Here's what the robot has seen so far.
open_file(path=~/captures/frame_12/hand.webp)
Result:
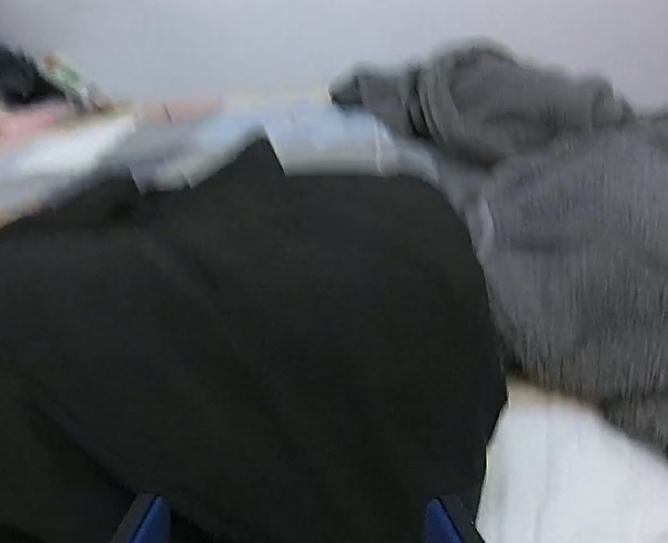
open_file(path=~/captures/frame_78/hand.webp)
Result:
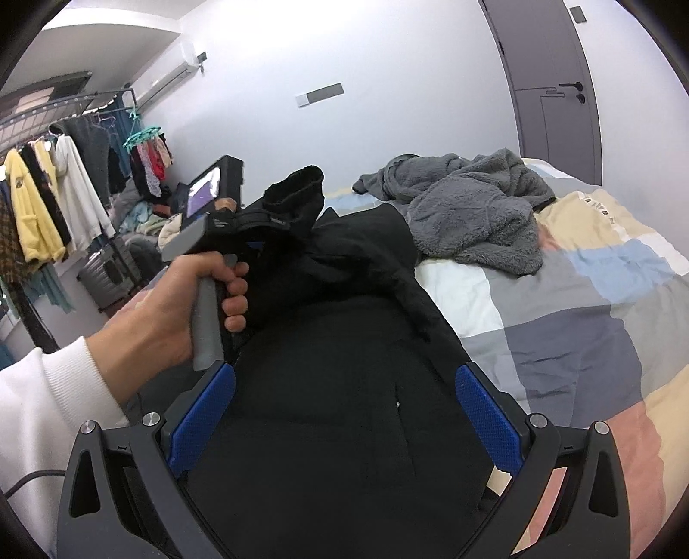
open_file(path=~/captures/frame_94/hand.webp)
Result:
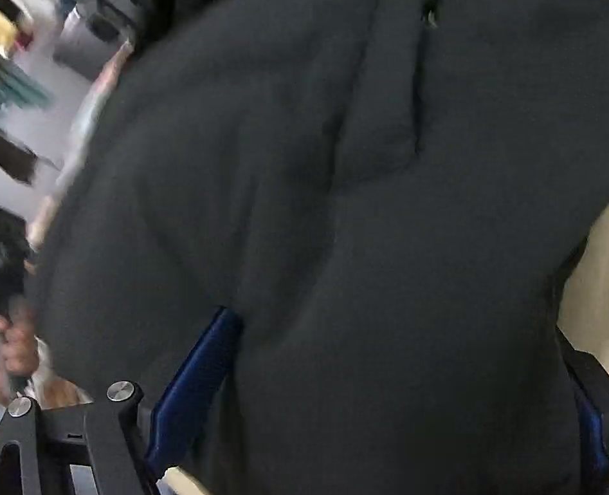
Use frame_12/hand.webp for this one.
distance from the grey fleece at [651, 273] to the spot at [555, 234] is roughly 6.5 cm
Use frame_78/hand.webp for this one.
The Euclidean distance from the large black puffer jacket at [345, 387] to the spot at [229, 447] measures 12.6 cm.
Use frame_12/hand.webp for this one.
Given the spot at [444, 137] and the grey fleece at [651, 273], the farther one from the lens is the spot at [444, 137].
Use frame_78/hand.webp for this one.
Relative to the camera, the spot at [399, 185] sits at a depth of 65.0 cm.
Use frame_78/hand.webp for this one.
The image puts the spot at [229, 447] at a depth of 19.2 cm.
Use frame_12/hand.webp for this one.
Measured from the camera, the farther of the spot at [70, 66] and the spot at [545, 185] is the spot at [70, 66].
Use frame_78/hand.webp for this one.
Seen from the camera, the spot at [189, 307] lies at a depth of 19.3 cm.
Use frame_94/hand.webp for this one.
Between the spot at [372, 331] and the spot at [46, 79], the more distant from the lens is the spot at [46, 79].
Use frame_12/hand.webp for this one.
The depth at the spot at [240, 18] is 153.3 cm.
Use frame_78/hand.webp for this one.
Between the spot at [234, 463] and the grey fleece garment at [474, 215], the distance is 46.3 cm.
